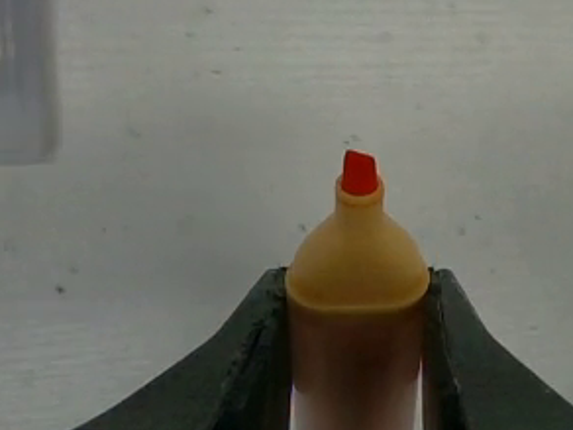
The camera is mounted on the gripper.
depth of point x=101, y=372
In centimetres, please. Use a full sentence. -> The estimated depth of point x=101, y=372 from the camera is 23.8 cm.
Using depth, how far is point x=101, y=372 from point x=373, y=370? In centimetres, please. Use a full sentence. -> The direct distance between point x=101, y=372 and point x=373, y=370 works out to 12.5 cm.
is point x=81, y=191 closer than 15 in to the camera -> yes
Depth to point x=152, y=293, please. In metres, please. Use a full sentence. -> From where the picture was taken, point x=152, y=293 is about 0.235 m away.
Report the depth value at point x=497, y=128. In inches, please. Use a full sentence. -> Relative to the camera, point x=497, y=128 sits at a depth of 9.1 in.
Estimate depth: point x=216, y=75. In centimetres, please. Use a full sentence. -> The camera is separated from point x=216, y=75 by 22.7 cm.
